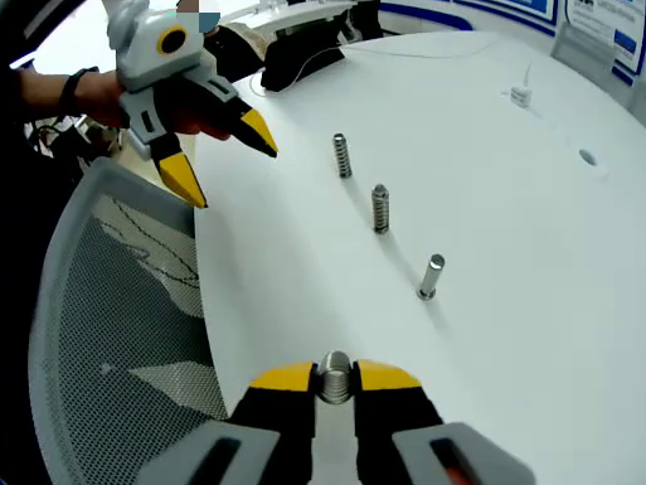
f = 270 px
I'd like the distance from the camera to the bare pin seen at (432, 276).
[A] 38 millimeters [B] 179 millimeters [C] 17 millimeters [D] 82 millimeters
B
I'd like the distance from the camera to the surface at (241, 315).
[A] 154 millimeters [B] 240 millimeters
B
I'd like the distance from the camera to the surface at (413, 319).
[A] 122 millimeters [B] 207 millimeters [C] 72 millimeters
B
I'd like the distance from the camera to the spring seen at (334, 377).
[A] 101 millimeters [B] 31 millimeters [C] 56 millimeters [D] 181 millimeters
A
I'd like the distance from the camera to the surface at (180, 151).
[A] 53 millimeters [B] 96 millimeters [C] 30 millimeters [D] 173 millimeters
D
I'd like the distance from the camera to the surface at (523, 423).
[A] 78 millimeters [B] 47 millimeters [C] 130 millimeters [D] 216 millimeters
C
